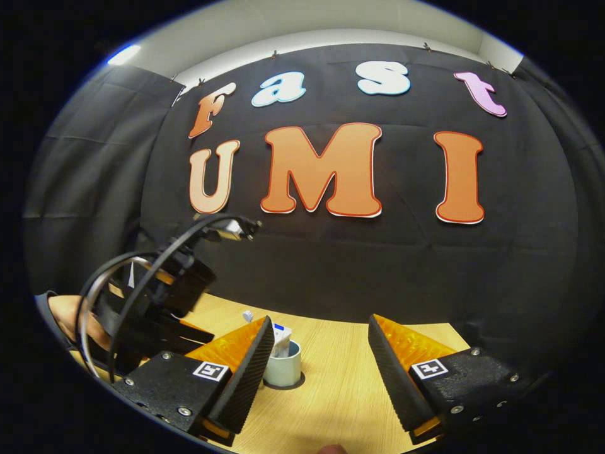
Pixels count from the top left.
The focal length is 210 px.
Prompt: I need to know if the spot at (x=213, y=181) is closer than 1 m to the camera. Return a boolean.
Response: true

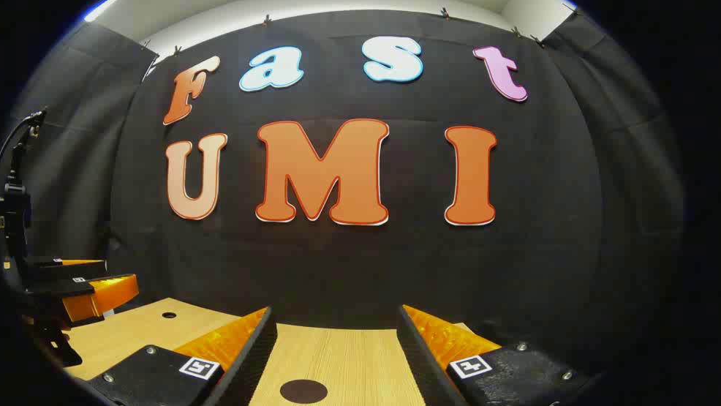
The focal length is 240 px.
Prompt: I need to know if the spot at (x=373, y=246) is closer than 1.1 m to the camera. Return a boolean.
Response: true

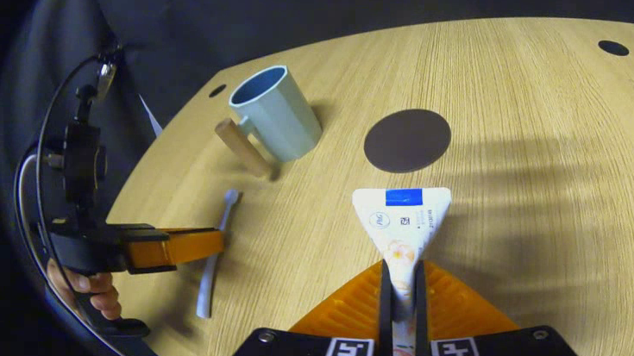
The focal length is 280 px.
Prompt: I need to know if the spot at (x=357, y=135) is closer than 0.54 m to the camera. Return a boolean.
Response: true

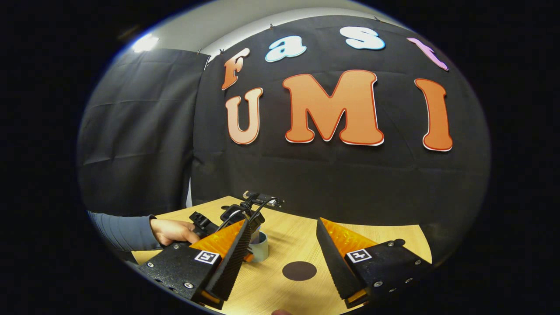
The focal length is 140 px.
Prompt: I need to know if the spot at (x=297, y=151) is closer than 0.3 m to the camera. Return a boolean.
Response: false

